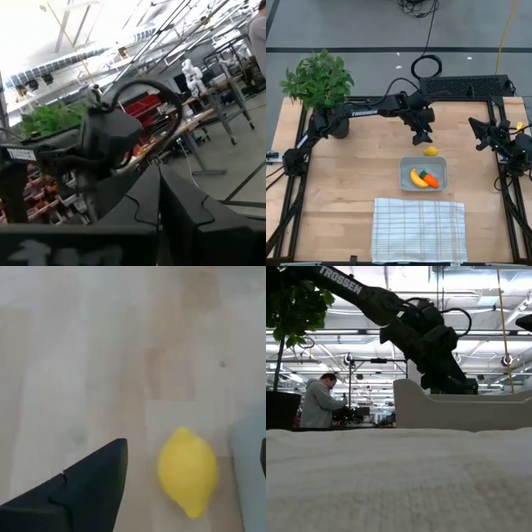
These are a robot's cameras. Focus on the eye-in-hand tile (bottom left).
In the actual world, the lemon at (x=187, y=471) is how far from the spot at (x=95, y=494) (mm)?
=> Just about 111 millimetres.
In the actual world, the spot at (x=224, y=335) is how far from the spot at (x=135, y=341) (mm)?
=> Just about 97 millimetres.
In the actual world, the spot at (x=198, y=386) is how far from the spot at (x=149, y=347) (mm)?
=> Just about 57 millimetres.
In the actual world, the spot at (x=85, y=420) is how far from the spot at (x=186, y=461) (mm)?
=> Just about 84 millimetres.
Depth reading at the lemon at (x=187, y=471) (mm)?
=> Around 172 millimetres.
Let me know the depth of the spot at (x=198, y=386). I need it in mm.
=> Maybe 241 millimetres.
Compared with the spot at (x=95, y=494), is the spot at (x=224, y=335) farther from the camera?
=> Yes
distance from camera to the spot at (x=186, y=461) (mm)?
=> Around 173 millimetres.
